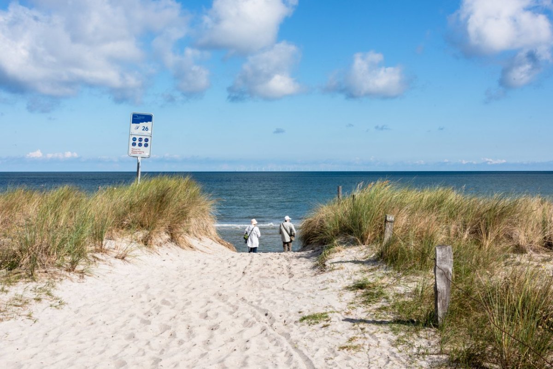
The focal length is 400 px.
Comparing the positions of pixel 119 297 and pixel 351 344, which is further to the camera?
pixel 119 297

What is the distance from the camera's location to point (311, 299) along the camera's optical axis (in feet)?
21.9

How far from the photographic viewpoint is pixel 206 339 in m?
5.26

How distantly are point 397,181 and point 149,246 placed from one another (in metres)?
8.44

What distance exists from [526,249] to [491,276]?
4.20 meters

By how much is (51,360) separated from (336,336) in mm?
3444

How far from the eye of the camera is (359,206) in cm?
978

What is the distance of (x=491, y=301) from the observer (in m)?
4.30

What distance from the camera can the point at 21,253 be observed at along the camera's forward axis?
23.5ft

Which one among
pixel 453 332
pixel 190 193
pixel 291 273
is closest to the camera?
pixel 453 332

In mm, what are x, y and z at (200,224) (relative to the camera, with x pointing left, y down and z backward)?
(2587, 1368, -13398)

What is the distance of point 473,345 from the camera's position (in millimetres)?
4137

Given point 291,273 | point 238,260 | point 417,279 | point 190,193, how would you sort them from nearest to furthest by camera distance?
1. point 417,279
2. point 291,273
3. point 238,260
4. point 190,193

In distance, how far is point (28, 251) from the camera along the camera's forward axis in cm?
714

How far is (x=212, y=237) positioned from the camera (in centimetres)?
1377

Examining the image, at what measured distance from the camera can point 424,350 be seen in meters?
4.50

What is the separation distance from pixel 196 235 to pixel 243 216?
1853cm

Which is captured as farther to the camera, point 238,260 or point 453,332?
point 238,260

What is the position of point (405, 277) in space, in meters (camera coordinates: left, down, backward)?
(-2.25, 1.63, -6.89)

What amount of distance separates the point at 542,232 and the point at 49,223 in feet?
36.1

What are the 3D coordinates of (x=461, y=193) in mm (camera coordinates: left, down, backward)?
(-5800, 267, -12352)

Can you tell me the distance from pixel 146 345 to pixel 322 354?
226cm

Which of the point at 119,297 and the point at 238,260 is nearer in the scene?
the point at 119,297
